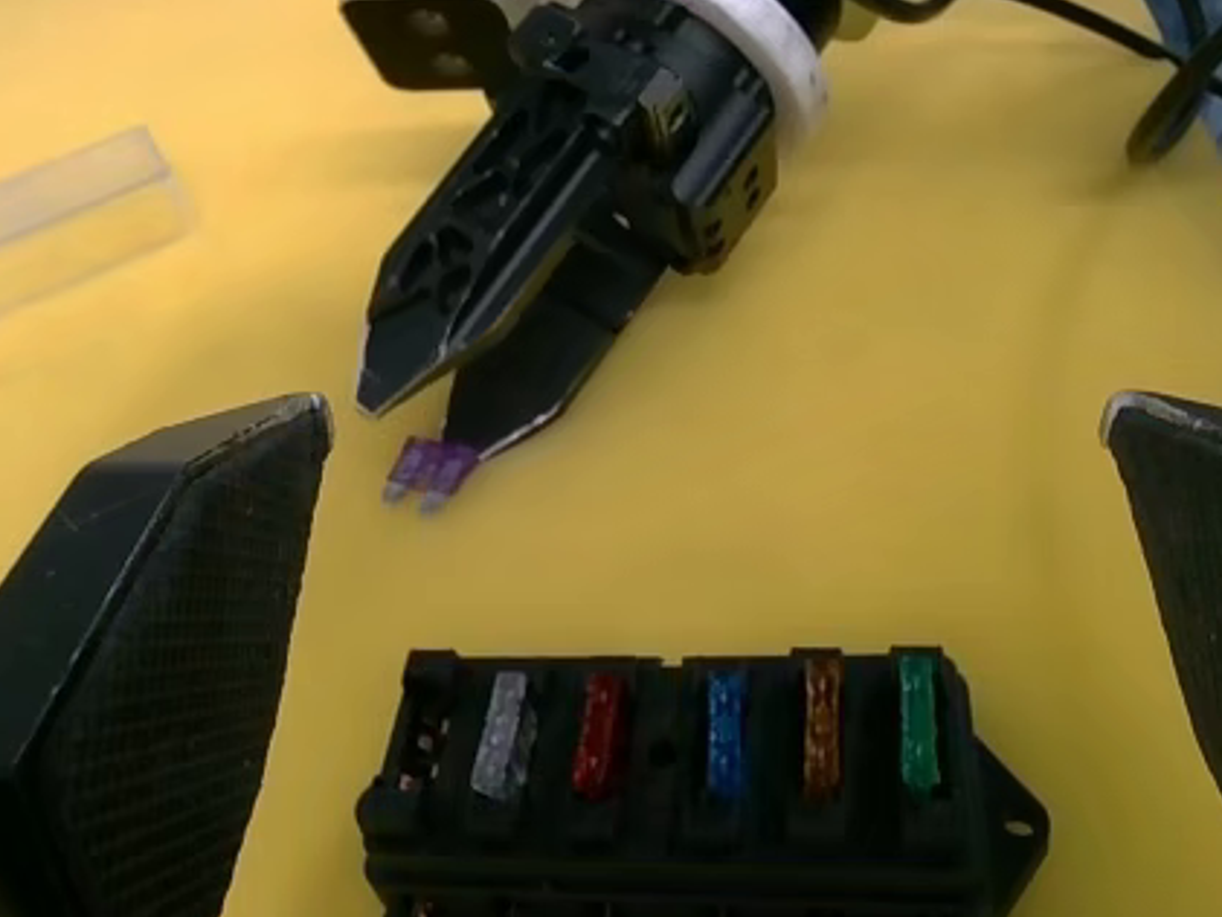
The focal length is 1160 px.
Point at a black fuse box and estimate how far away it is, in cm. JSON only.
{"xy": [796, 825], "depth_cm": 15.9}
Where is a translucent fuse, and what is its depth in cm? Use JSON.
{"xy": [500, 773], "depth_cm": 17.2}
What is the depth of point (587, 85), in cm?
24.3
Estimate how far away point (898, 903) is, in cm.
15.9
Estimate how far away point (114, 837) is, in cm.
6.3
